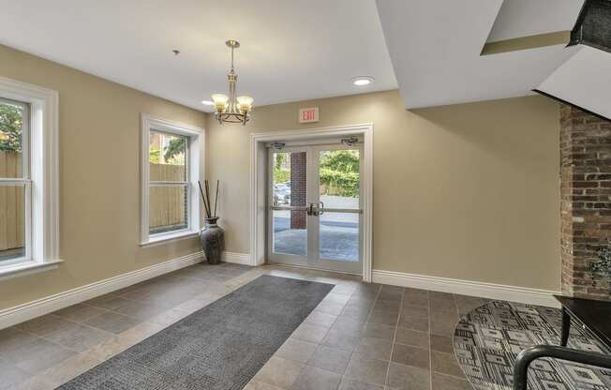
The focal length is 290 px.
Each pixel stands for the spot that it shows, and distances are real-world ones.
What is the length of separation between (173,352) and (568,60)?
3.92 meters

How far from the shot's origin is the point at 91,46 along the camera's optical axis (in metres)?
2.69

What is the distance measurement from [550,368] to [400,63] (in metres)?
2.59

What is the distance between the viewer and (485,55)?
2.31 meters

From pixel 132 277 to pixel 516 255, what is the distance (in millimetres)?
4772

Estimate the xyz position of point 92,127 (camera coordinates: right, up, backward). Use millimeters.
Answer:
(-2472, 777, -3377)

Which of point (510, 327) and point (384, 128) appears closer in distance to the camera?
point (510, 327)

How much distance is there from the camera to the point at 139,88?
3.83 metres

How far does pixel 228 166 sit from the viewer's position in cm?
492

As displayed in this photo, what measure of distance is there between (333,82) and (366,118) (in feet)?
2.44

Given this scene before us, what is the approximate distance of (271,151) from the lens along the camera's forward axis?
4879 mm

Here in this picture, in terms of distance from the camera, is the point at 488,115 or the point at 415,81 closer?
the point at 415,81

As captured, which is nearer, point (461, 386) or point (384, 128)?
point (461, 386)

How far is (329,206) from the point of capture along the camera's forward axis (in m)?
4.48

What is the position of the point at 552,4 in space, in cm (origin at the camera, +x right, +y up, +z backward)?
(159, 122, -187)

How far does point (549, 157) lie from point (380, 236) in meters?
2.09

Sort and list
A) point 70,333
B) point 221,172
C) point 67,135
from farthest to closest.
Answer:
point 221,172 → point 67,135 → point 70,333

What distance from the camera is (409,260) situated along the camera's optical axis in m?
3.82

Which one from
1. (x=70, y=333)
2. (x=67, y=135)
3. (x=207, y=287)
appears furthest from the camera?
(x=207, y=287)

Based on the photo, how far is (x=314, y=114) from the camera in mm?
4270

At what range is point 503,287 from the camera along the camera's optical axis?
134 inches

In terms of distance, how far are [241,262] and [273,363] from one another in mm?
2801

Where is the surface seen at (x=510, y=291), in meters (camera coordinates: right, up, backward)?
(2.37, -1.11, -3.38)
